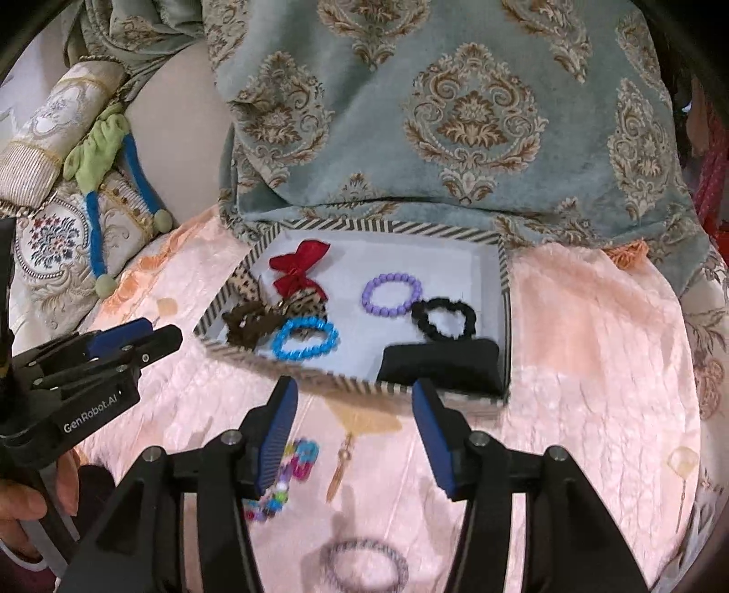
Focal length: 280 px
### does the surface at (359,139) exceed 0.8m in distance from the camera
no

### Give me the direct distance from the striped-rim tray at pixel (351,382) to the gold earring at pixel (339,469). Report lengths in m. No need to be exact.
0.07

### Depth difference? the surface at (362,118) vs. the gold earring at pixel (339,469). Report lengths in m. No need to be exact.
0.15

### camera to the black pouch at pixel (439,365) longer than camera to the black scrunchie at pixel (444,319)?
no

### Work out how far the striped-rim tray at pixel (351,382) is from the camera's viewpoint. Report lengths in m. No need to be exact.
0.22

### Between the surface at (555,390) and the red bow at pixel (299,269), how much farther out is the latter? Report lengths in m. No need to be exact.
0.14

